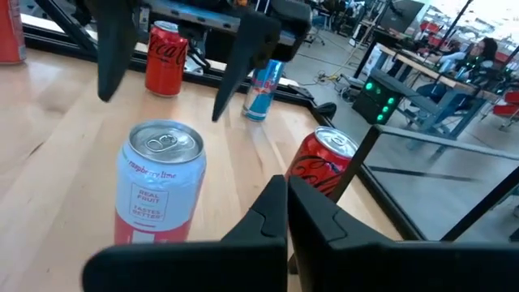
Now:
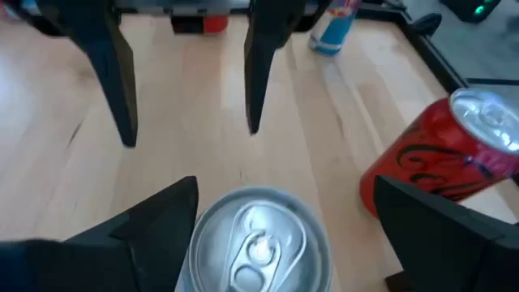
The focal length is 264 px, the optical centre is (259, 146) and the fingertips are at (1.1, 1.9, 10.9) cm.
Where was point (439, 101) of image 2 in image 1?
[311, 133]
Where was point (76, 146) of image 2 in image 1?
[36, 158]
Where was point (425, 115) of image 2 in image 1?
[304, 141]
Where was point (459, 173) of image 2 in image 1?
[323, 172]
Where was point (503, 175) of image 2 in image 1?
[344, 170]
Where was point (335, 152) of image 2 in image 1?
[255, 181]
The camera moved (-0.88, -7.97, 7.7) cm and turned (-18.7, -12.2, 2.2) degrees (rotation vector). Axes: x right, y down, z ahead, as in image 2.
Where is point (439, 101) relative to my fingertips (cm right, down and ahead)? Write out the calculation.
Same point in image 1: (311, 133)
Lens distortion: small
With the camera's turn undone = (311, 133) rotated by (18.7, 12.2, -2.2) degrees = (378, 34)
Parallax in y = 34 - 101 = -67 px
Pixels from centre = 34 - 146 = -112 px
Depth = (focal length * move down - pixels from centre * move ahead) / parallax = (264 * (-7.97) - (-112) * 7.7) / (-67) = (-2104.08 - (-862.4)) / (-67) = -1241.68 / (-67) = 18.5 cm
Right of the camera = (x - centre x) * depth / focal length = (439 - 259) * 18.5 / 264 = 12.6 cm
Down from the camera = (y - centre y) * depth / focal length = (101 - 146) * 18.5 / 264 = -3.2 cm
From the fingertips = (right, down, depth) - fingertips = (12.6, -3.2, 18.5) - (1.1, 1.9, 10.9) = (11.5, -5.1, 7.6) cm
Between the fingers? no
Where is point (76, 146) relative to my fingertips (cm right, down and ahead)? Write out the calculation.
Same point in image 1: (36, 158)
Lens distortion: small
With the camera's turn undone = (36, 158) rotated by (18.7, 12.2, -2.2) degrees = (113, 81)
Parallax in y = 81 - 146 = -65 px
Pixels from centre = 81 - 146 = -65 px
Depth = (focal length * move down - pixels from centre * move ahead) / parallax = (264 * (-7.97) - (-65) * 7.7) / (-65) = (-2104.08 - (-500.5)) / (-65) = -1603.58 / (-65) = 24.7 cm
Right of the camera = (x - centre x) * depth / focal length = (76 - 259) * 24.7 / 264 = -17.1 cm
Down from the camera = (y - centre y) * depth / focal length = (146 - 146) * 24.7 / 264 = 0.0 cm
From the fingertips = (right, down, depth) - fingertips = (-17.1, 0.0, 24.7) - (1.1, 1.9, 10.9) = (-18.2, -1.9, 13.8) cm
Between the fingers? no
